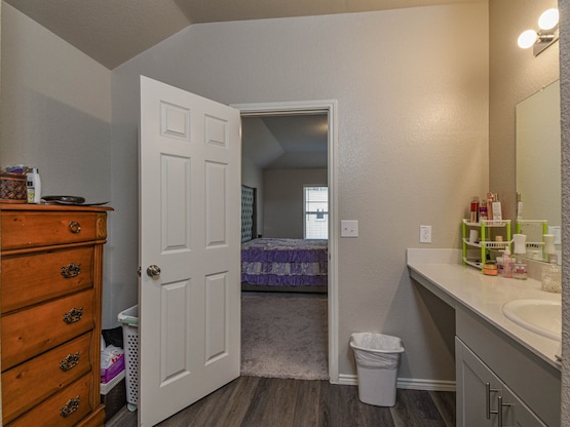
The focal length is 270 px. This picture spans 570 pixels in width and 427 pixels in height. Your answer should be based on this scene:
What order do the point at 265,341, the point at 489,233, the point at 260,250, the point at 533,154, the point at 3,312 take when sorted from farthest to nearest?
the point at 260,250, the point at 265,341, the point at 489,233, the point at 533,154, the point at 3,312

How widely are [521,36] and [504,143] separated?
59 cm

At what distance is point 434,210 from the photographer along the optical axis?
1902 millimetres

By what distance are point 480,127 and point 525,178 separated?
517 mm

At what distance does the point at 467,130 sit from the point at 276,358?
2284 mm

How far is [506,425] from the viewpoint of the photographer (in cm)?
84

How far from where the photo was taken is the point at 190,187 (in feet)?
5.75

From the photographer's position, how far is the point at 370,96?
193cm

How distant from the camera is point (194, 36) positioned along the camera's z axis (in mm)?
2107

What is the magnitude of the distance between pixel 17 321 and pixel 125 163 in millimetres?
1366

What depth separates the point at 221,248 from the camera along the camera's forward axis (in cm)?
193

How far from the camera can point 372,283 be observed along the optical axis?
1.96 metres

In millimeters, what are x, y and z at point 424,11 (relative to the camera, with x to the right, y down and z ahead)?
(982, -1416, 1873)

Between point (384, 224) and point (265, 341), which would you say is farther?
point (265, 341)

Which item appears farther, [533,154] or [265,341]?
[265,341]

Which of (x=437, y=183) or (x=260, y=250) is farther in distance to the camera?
(x=260, y=250)

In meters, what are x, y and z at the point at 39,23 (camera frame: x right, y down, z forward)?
(-1.52, -1.18, 1.74)

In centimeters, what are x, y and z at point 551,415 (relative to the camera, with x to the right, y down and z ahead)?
(68, 52, 68)

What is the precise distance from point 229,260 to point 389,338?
1251 millimetres

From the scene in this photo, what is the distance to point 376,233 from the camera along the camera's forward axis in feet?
6.40

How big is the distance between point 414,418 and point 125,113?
2939 millimetres

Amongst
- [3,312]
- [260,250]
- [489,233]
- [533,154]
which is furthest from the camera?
[260,250]

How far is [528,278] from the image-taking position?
1.47 meters
